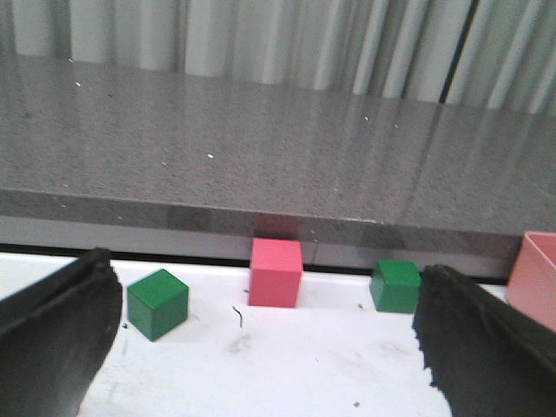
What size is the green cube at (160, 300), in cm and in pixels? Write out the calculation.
True size ≈ 7.3 cm
Endpoints: (129, 320), (186, 285)
Size in pixels = sqrt((186 - 129)^2 + (320 - 285)^2) = 67 px
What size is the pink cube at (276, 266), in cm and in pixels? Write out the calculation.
True size ≈ 8.0 cm
Endpoints: (274, 306), (278, 239)
Size in pixels = sqrt((278 - 274)^2 + (306 - 239)^2) = 67 px
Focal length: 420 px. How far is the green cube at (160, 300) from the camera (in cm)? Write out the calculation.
Depth = focal length * true size / size in pixels = 420 * 7.3 / 67 = 45.8 cm
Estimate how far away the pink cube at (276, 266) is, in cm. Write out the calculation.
Depth = focal length * true size / size in pixels = 420 * 8.0 / 67 = 50.1 cm
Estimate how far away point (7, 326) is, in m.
0.07
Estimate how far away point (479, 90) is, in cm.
114.7
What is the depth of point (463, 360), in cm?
8.5
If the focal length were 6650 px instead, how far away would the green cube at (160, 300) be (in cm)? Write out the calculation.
Depth = focal length * true size / size in pixels = 6650 * 7.3 / 67 = 724.6 cm
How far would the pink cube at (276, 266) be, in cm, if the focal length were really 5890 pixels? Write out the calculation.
Depth = focal length * true size / size in pixels = 5890 * 8.0 / 67 = 703.3 cm
